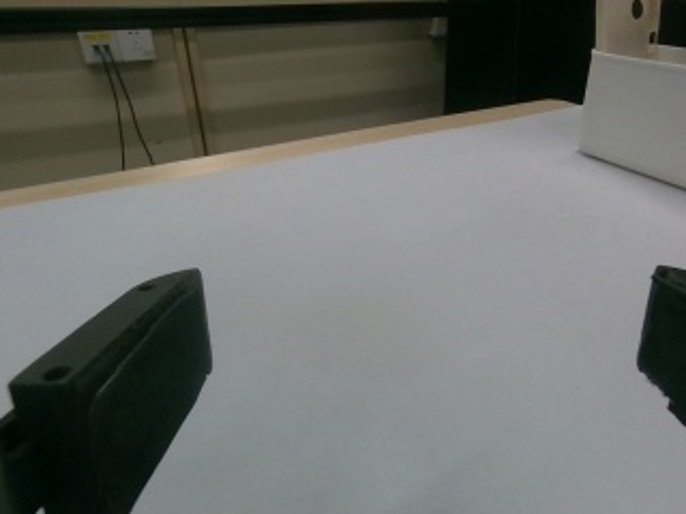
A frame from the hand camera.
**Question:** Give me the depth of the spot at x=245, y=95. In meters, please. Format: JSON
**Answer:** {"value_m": 1.502}

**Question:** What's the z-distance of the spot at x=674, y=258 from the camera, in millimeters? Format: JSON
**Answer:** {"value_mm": 287}

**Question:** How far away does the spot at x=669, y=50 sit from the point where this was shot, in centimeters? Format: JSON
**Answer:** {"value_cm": 42.0}

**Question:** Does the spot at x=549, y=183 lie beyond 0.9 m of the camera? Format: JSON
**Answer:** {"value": false}

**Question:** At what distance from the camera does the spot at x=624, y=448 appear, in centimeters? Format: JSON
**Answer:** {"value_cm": 17.5}

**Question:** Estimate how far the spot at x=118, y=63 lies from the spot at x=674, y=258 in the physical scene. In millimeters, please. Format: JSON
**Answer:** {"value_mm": 1380}

